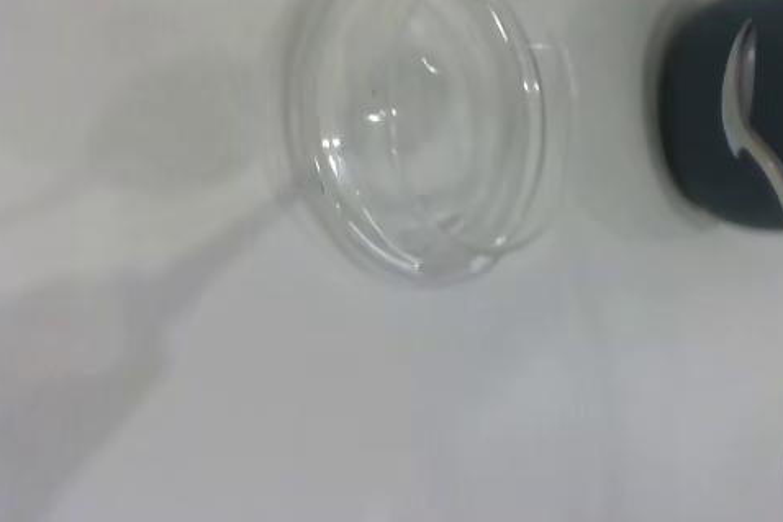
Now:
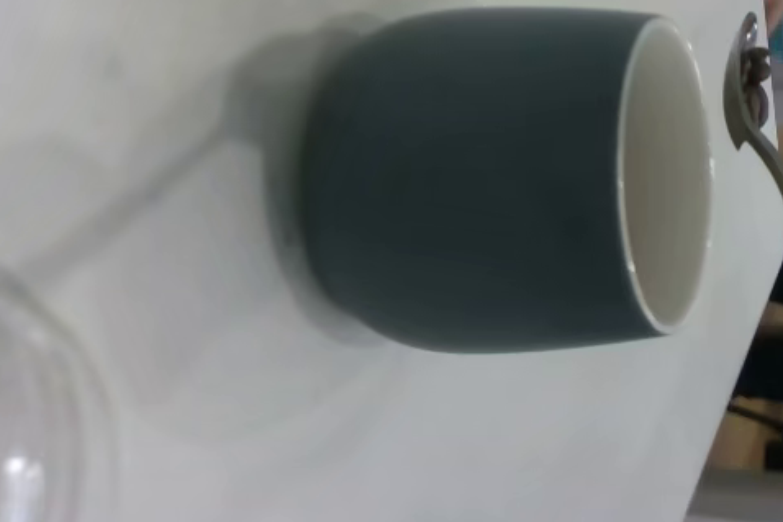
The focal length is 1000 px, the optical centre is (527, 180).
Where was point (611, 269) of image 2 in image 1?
out of view
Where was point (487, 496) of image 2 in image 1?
[763, 417]
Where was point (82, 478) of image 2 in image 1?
[527, 202]
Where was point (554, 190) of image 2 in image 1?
out of view
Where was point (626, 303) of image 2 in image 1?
out of view
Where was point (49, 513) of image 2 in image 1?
[509, 210]
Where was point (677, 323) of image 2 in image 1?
out of view
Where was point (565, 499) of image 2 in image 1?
out of view
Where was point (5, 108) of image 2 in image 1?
out of view
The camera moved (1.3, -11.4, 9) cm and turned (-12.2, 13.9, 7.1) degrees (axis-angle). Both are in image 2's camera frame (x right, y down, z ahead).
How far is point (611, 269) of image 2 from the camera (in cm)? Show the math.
Same point in image 1: out of view, so can't triangulate
Depth ≈ 22.6 cm
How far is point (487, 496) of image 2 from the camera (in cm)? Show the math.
Same point in image 1: (763, 417)
Lens distortion: small
With the camera's turn undone = (763, 417) rotated by (12.2, -13.9, -7.1) degrees = (526, 181)
Parallax in y = 181 - 496 = -315 px
Pixels from centre = 181 - 180 = 1 px
Depth = (focal length · move down - pixels from centre · move ahead) / parallax = (1000 · (-11.4) - 1 · 9) / (-315) = (-11400 - 9) / (-315) = -11409 / (-315) = 36.2 cm
